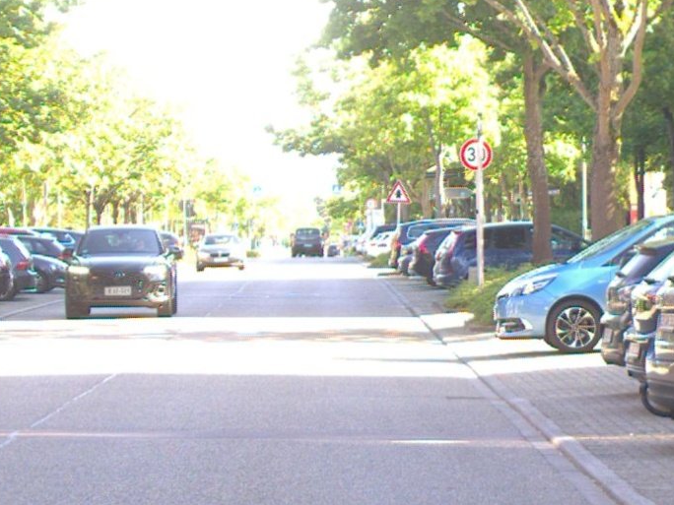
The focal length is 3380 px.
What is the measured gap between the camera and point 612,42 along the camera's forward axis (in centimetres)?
6176

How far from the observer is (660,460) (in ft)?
70.4

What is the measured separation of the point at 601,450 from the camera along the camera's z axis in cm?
2267

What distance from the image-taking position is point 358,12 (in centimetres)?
6285

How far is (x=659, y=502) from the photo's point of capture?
721 inches
